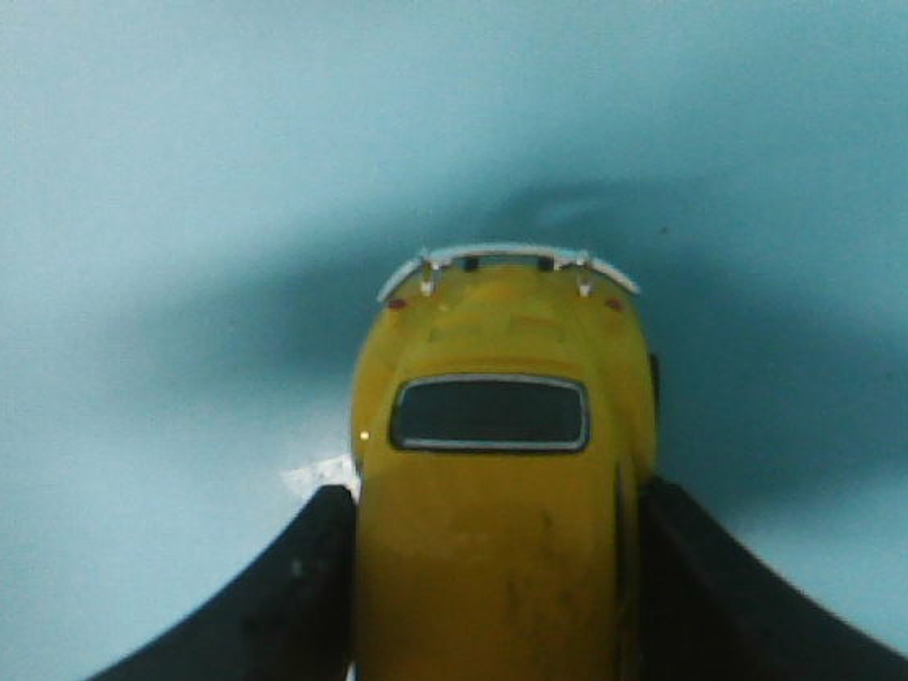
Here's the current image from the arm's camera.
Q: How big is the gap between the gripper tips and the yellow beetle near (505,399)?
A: ~3.1 centimetres
